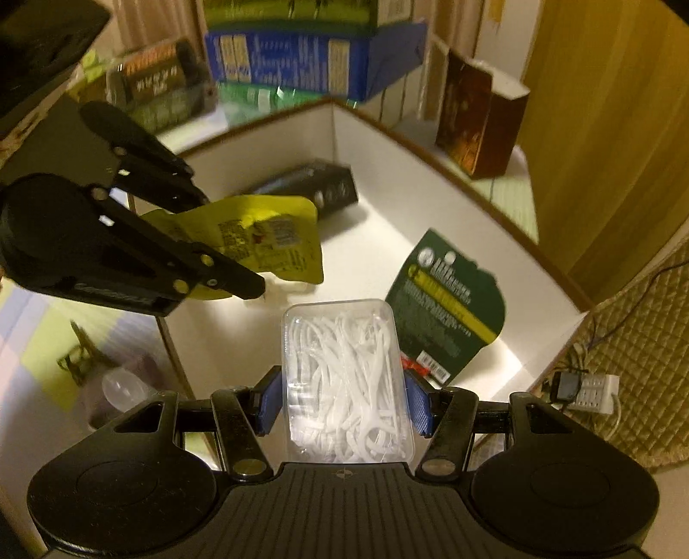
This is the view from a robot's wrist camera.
**I'd like to know how much farther pixel (100, 401) is than the small bottle @ (121, 391) from where the camera is. Answer in inches.**
1.9

**Please give distance of the small bottle @ (121, 391) from pixel (402, 291). Answer in inches.**
9.4

**Work out how far the box @ (465, 118) is from pixel (68, 310). Answer in inches.**
22.7

**distance pixel (463, 185) and pixel (597, 333)
Answer in inches.**
26.6

